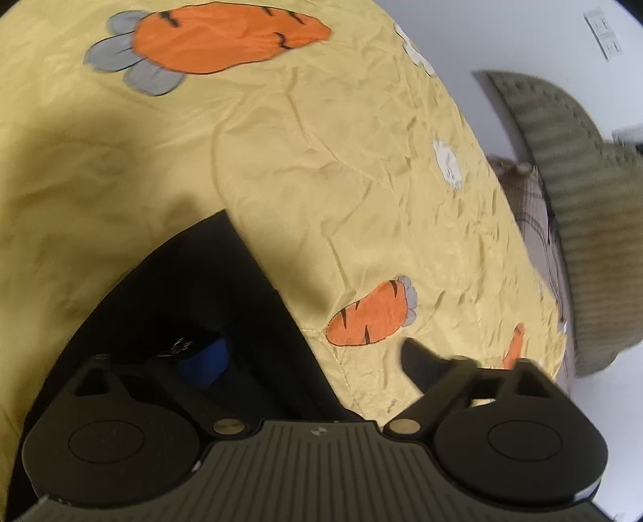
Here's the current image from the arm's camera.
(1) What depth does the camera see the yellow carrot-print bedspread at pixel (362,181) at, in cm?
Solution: approx. 23.2 cm
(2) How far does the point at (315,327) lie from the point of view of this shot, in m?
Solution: approx. 0.193 m
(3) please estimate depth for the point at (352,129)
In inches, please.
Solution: approx. 9.2 in
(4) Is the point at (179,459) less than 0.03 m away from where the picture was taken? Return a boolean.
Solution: false
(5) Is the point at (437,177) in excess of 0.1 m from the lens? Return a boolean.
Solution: true
